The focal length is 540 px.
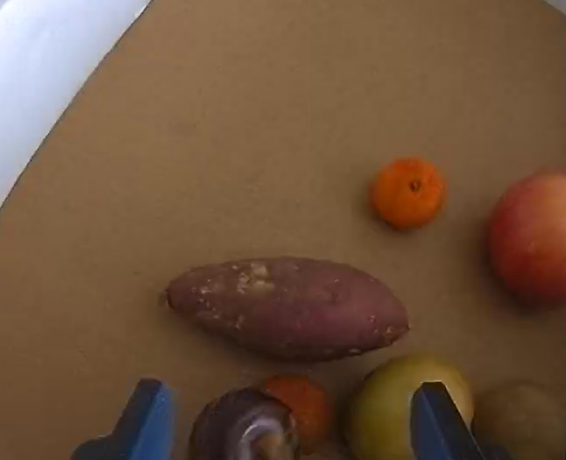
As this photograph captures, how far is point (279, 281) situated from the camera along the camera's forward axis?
19.2 cm

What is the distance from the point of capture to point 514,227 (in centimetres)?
23.0

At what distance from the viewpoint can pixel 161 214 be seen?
226 mm

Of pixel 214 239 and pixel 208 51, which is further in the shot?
pixel 208 51

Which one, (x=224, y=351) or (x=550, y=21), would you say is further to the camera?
(x=550, y=21)

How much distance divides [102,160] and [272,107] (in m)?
0.087

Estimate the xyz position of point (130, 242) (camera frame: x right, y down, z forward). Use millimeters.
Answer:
(-63, 5, 217)

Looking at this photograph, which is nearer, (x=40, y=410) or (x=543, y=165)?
(x=40, y=410)

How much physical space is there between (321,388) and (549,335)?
0.139 meters

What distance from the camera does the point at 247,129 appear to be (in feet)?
0.835

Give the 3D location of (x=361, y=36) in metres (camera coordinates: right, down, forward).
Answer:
(0.046, -0.114, 0.303)

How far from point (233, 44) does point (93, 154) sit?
9.8cm

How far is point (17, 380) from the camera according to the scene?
18.3cm

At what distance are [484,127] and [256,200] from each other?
0.497 ft

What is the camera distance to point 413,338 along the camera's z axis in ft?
0.763

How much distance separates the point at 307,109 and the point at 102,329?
0.479ft

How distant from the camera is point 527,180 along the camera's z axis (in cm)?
23.8

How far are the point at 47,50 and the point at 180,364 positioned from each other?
13.2 centimetres

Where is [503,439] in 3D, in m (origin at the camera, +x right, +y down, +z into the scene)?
(0.087, 0.082, 0.189)

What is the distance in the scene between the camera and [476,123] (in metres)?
0.299

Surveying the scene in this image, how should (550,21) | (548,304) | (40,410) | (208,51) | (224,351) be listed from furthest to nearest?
(550,21) > (208,51) > (548,304) > (224,351) > (40,410)

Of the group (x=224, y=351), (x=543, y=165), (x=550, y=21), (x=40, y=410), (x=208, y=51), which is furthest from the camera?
(x=550, y=21)

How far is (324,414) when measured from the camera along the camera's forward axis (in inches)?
7.42
